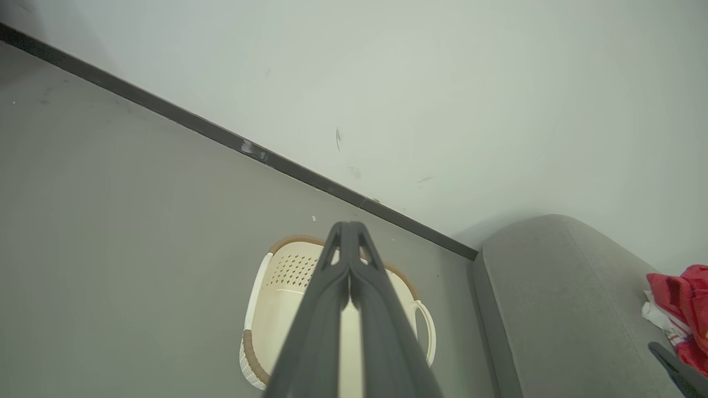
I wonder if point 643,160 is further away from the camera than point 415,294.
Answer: yep
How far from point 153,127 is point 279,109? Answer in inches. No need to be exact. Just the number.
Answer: 12
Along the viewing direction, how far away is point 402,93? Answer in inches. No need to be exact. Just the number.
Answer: 22
